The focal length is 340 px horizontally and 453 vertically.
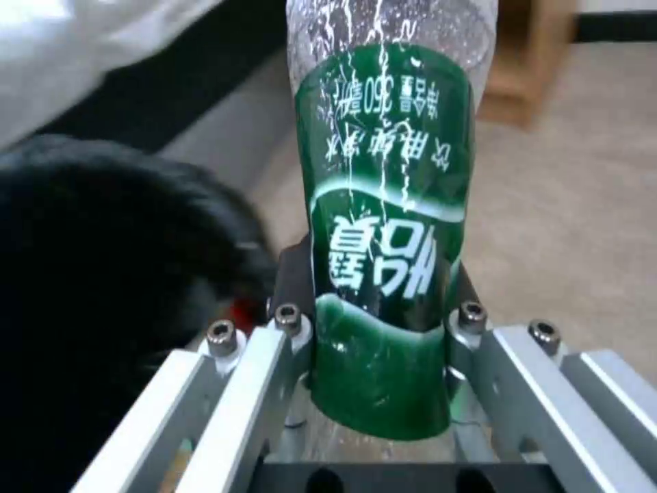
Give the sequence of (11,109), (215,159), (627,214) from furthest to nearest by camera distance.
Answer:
(215,159), (627,214), (11,109)

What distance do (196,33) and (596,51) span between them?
884 mm

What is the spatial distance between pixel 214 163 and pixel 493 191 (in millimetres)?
540

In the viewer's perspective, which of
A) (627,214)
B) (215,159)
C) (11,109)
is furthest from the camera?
(215,159)

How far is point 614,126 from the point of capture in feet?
2.031

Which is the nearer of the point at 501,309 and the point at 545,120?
the point at 501,309

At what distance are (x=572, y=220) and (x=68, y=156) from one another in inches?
25.09

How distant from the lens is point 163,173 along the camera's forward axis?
217 millimetres

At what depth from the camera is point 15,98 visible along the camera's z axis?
0.389 metres

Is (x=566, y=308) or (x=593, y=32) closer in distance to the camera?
(x=566, y=308)

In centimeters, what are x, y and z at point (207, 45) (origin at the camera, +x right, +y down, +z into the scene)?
(-21.8, -27.3, 59.3)

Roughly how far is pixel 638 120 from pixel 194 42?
81.4cm

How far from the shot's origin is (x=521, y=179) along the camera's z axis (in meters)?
0.603

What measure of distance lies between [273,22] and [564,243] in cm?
63.0

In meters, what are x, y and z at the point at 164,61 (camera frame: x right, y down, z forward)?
(-0.270, -0.230, 0.541)

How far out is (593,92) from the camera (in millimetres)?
694

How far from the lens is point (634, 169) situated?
550mm

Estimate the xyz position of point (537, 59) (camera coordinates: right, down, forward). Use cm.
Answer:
(38.5, -26.1, 60.6)

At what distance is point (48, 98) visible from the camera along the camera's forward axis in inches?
16.51

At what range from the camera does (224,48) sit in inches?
24.62

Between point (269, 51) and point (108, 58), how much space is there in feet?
1.121

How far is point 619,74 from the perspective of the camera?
27.69 inches

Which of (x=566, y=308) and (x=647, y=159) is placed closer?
(x=566, y=308)
